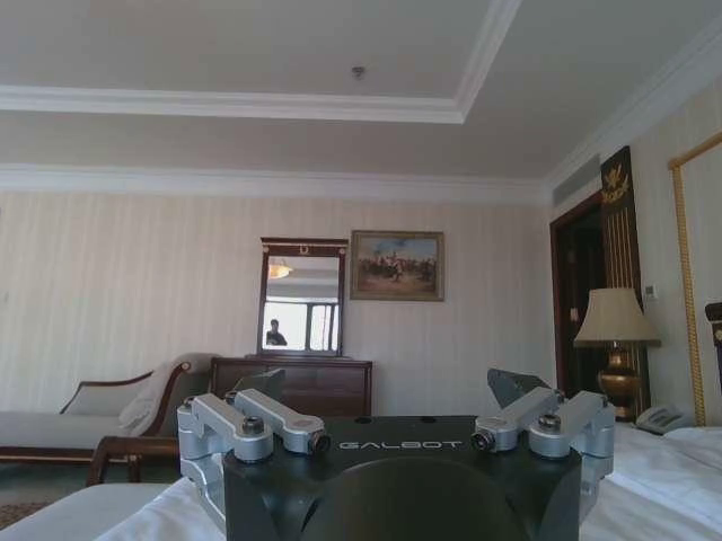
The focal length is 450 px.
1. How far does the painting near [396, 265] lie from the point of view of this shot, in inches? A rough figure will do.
153 inches.
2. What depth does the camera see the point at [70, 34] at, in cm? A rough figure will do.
Maybe 244 centimetres.
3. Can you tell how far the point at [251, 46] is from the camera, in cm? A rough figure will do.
252 centimetres or so.
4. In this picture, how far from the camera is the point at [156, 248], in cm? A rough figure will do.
The point at [156, 248] sits about 387 centimetres away.
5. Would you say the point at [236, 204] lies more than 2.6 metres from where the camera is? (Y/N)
Y
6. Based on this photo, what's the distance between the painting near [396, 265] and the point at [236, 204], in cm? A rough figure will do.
About 152 centimetres.
